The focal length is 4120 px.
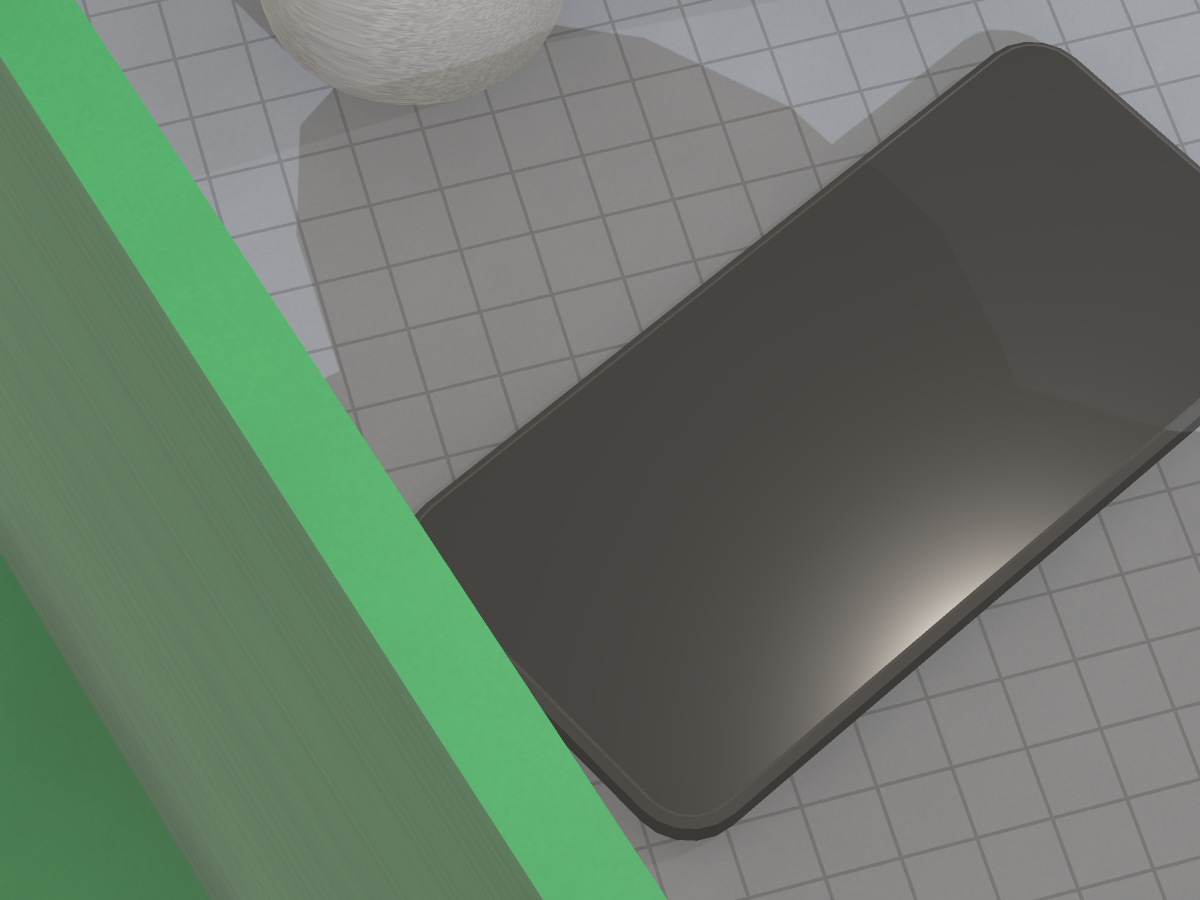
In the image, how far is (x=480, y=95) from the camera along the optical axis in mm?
747

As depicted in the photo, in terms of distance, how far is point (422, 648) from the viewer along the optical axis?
0.45m

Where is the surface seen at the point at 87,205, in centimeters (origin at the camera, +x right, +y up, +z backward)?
(-6.0, 2.9, -48.3)

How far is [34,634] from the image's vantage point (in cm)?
69.1

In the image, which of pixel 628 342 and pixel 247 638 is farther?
pixel 628 342

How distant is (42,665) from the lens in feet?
2.26

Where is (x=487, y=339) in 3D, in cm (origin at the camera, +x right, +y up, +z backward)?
(-2.0, 1.9, -72.4)

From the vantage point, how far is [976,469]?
2.310ft

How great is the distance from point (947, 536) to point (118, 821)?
0.483 feet

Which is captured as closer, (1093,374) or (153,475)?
(153,475)

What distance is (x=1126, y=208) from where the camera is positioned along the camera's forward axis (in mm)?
729

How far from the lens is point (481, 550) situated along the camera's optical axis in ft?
2.28

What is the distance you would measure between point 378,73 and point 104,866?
155mm

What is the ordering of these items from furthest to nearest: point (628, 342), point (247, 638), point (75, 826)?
1. point (628, 342)
2. point (75, 826)
3. point (247, 638)

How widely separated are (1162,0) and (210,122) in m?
0.18

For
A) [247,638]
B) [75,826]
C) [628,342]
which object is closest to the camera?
[247,638]

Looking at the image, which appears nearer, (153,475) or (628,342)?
(153,475)

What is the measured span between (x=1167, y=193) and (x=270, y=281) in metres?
0.16

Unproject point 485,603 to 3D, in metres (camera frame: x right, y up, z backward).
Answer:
(-0.019, -0.026, -0.690)

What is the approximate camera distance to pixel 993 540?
698 mm

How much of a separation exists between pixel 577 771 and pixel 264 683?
92 mm

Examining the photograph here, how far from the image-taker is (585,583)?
27.26 inches

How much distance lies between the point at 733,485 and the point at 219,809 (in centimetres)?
12.8
